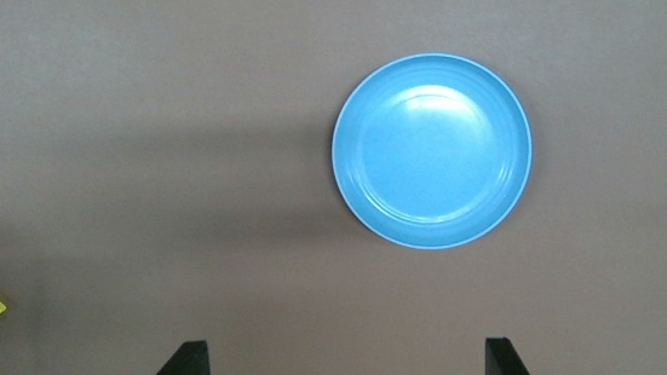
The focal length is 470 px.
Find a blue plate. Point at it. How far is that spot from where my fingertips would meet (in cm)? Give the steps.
Where the fingertips would meet: at (347, 345), depth ~ 16.4 cm
Blue plate: at (431, 151), depth ~ 48.2 cm
Forward = object depth - fingertip depth = 48.2 - 16.4 = 31.8 cm
Right of the fingertips ~ 6.5 cm
Down from the fingertips ~ -8.3 cm
Straight-line distance = sqrt(forward**2 + right**2 + down**2) = sqrt(31.8**2 + 6.5**2 + (-8.3)**2) = 33.5 cm
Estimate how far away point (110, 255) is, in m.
0.52
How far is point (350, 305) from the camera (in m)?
0.53
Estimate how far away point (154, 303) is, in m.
0.53
